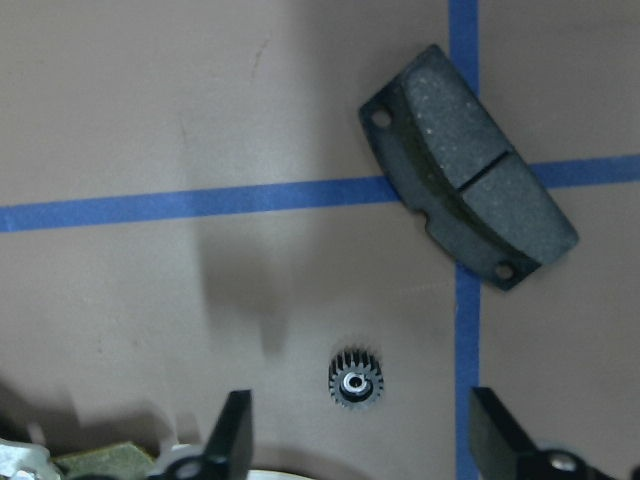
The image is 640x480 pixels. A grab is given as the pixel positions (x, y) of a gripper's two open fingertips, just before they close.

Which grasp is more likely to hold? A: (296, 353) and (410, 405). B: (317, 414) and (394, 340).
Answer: A

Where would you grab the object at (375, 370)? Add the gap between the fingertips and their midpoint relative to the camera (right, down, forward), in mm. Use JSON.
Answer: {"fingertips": [[301, 384], [408, 369]], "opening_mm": 44, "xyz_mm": [13, 55, 188]}

